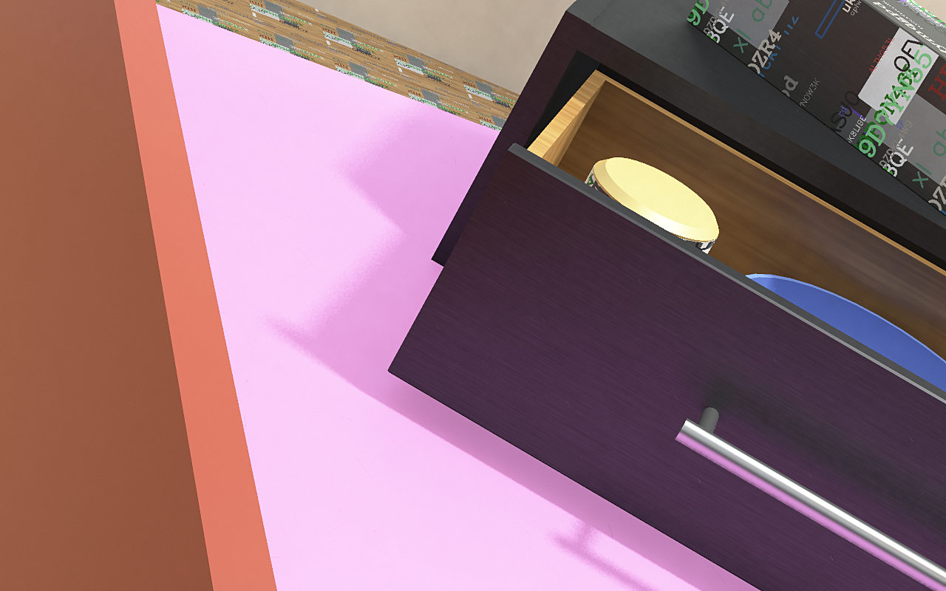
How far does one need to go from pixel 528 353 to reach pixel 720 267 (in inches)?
3.85

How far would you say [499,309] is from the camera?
3.346ft

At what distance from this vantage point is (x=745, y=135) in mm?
1155

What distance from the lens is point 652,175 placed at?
3.473 ft

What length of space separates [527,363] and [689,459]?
0.086 metres

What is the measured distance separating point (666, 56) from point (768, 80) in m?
0.078

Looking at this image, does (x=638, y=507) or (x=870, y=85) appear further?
(x=870, y=85)

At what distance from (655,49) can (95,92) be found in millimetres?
364

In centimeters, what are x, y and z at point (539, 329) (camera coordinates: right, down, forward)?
(3.0, 1.6, 101.8)

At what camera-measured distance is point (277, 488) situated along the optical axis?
0.941 metres

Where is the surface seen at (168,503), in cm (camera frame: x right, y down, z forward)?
(-9.0, 6.1, 66.3)

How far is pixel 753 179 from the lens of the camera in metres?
1.228

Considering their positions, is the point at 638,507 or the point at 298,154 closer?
the point at 638,507

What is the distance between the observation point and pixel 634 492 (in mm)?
1032

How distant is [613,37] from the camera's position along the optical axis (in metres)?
1.157

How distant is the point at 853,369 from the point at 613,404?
0.362 feet

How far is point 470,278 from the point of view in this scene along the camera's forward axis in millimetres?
1019

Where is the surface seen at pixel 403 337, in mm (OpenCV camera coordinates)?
(-34, 21, 1120)

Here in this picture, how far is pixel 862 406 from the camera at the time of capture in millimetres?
993

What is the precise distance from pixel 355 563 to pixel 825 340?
23.2 centimetres
